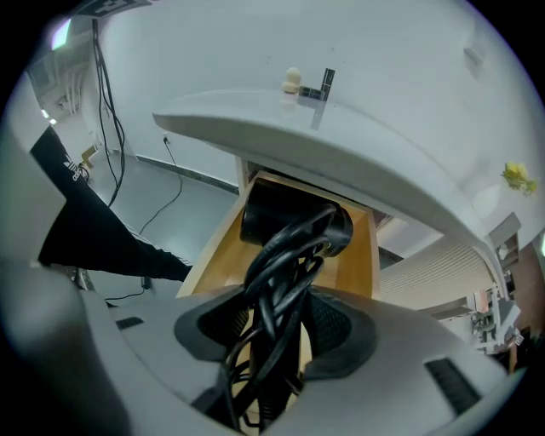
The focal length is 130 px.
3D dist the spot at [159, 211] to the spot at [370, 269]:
1420 mm.
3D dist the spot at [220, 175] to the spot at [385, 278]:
1567 mm.
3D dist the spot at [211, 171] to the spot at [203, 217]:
417 mm.
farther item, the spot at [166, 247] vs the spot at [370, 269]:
The spot at [166, 247].
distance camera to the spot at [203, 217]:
964 mm.
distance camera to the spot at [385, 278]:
727 mm.
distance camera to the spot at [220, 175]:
1041 mm.
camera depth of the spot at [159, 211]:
933 mm.
